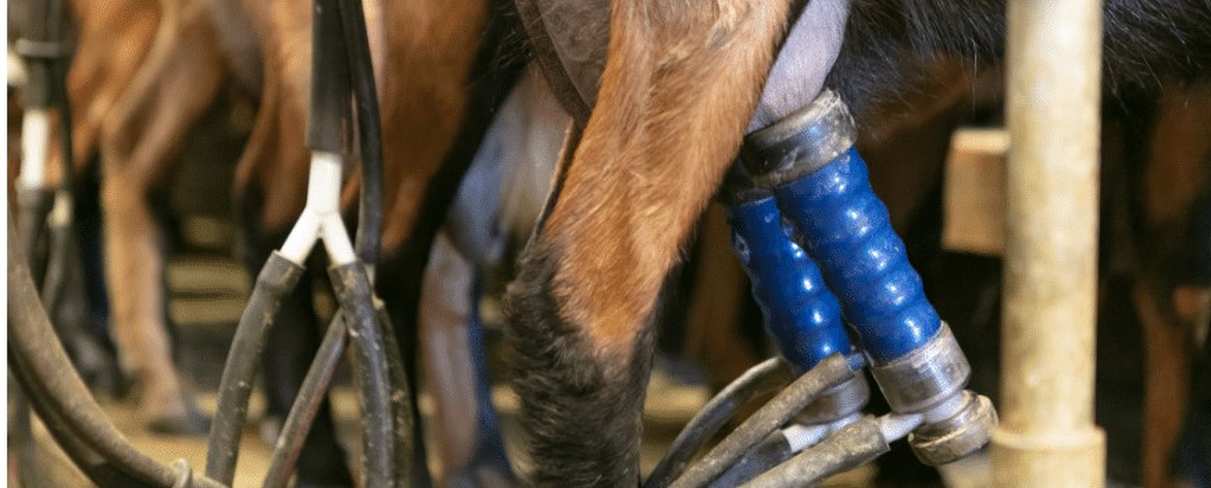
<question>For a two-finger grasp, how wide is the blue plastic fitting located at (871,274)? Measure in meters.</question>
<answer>0.037 meters</answer>
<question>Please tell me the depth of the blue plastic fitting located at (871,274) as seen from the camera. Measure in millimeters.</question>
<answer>965 millimeters</answer>
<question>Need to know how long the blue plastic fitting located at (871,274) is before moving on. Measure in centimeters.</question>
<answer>17.5 centimeters</answer>
